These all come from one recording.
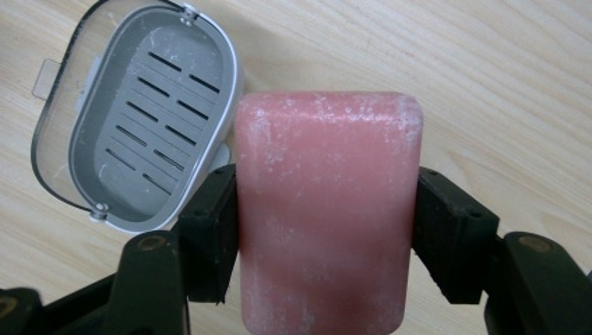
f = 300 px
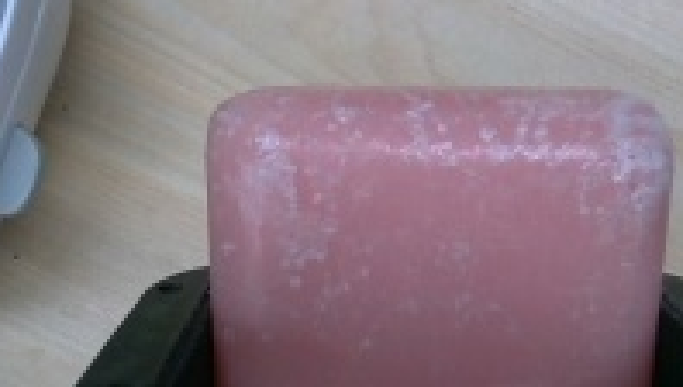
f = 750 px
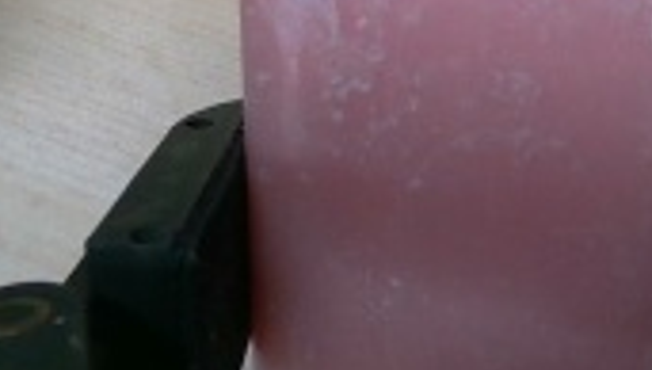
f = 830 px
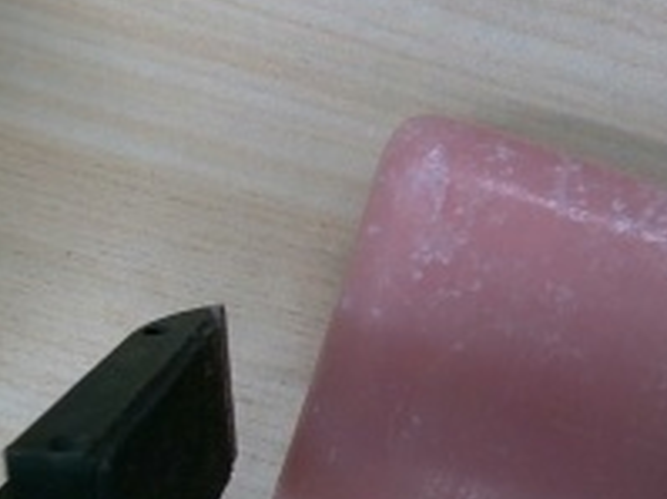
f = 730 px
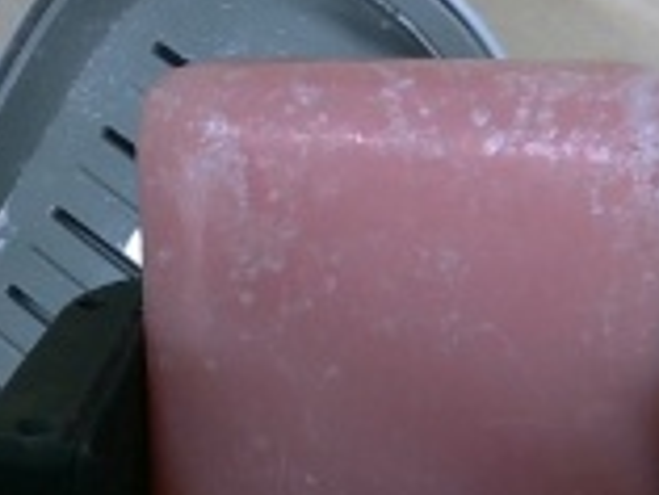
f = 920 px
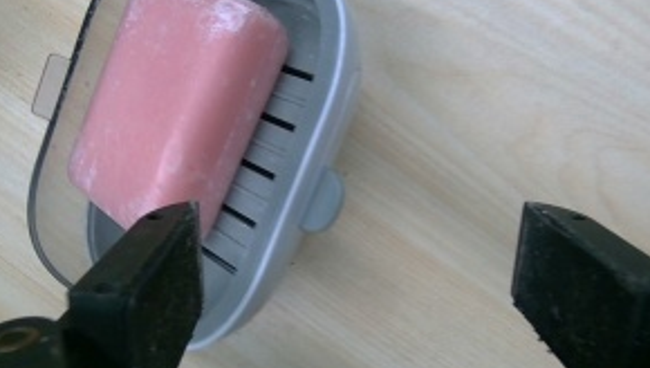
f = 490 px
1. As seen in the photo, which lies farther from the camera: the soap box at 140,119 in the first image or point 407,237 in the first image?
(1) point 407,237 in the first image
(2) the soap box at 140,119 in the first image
2
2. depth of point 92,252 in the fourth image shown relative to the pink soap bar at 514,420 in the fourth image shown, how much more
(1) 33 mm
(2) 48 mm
2
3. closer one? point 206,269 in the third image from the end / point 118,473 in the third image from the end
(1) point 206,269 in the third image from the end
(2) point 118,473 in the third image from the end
2
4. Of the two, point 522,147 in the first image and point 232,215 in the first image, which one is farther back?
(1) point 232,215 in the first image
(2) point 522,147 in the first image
2
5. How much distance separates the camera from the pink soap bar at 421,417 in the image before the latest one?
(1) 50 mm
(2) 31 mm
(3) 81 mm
3
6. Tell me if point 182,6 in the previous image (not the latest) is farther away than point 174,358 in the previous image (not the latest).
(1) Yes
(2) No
1
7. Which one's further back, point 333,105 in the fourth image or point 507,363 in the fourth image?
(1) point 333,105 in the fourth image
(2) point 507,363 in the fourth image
1
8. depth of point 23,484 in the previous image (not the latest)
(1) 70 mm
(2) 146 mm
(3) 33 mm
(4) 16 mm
1
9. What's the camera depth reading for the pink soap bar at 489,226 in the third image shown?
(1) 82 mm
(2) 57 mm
1
